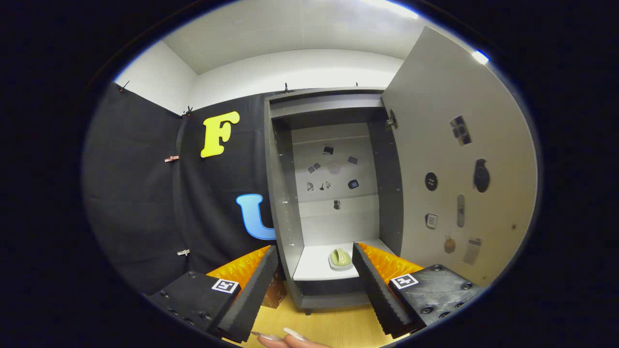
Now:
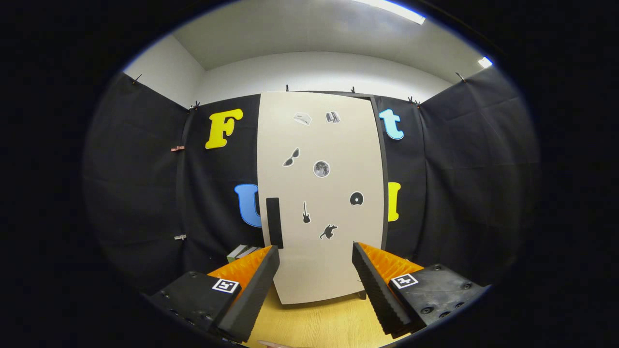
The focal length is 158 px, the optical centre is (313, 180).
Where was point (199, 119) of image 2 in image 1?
[193, 125]
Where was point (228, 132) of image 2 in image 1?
[224, 138]
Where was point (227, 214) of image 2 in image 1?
[230, 228]
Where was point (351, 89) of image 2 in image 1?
[354, 84]
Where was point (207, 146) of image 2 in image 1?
[203, 154]
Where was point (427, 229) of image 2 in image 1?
hidden
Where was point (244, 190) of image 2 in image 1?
[247, 201]
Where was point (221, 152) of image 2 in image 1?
[218, 160]
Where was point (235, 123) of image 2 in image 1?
[231, 128]
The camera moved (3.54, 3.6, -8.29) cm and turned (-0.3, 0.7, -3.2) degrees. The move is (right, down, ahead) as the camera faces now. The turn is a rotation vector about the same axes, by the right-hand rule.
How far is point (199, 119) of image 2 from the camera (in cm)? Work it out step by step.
In image 1: (193, 125)
Lens distortion: too large to triangulate
Depth ≈ 83.8 cm
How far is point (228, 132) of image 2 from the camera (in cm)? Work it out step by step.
In image 1: (224, 138)
Lens distortion: too large to triangulate
Depth ≈ 85.0 cm
